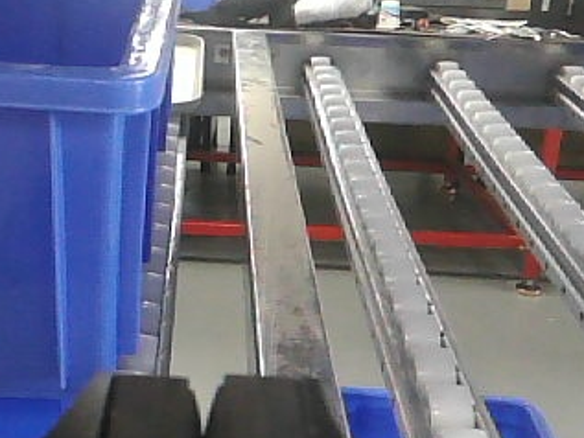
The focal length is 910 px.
Q: Along the viewing direction, how far away is the surface at (x=279, y=164)? Answer in inches.
A: Somewhere near 30.3 inches.
Q: The surface at (x=413, y=385) nearer to the lens than the surface at (x=572, y=242)? Write 1 for yes and 0 for no.
A: 1
Q: The surface at (x=260, y=54) and the surface at (x=104, y=278): which one is nearer to the camera?
A: The surface at (x=104, y=278), by the look of it.
Q: Say the depth of the surface at (x=58, y=10). Answer in inches.
A: It's 30.6 inches away.
Q: I need to know: is the surface at (x=411, y=70) over 26 inches from the camera? Write 1 for yes and 0 for no.
A: 1
